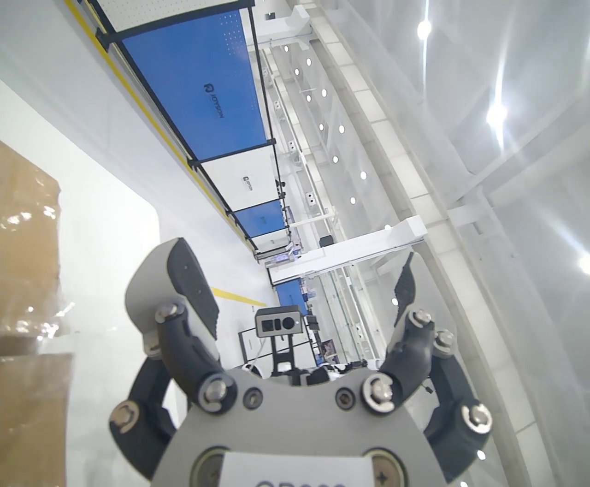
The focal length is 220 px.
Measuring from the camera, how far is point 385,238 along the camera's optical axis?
526.7 cm

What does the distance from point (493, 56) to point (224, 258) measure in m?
5.13

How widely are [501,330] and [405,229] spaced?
2739 millimetres

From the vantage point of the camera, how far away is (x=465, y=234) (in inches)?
174.01

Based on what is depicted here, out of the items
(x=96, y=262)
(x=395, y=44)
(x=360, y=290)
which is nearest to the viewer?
(x=96, y=262)

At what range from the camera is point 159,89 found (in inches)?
74.14

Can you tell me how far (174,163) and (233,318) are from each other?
6.496 ft

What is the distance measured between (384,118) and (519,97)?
2.61m

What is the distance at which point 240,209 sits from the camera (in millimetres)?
3917

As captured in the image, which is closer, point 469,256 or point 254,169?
point 254,169

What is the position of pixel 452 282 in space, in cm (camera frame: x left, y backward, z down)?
(-304.6, -435.1, 78.6)

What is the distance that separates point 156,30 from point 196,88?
0.50 metres

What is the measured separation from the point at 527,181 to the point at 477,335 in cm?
291.4

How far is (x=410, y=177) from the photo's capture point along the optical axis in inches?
186.50

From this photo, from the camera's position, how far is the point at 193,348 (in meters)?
0.07

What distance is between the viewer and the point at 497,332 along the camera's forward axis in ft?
13.43

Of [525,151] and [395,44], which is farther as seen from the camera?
[395,44]

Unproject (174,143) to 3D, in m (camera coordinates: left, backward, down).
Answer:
(1.461, -2.473, -1.156)

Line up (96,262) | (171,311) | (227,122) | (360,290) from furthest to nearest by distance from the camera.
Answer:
1. (360,290)
2. (227,122)
3. (96,262)
4. (171,311)

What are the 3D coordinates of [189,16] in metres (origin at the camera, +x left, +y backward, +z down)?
(0.825, -1.490, -1.667)

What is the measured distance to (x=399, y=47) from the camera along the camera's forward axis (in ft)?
14.04

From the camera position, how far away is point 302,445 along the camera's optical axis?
0.169 ft

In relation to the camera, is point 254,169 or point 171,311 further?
point 254,169
